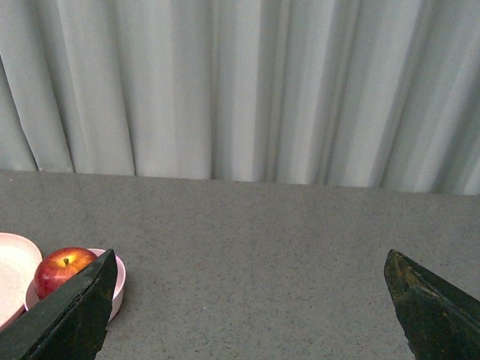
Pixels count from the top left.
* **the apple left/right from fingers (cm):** 18.3 left
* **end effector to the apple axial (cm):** 20.4
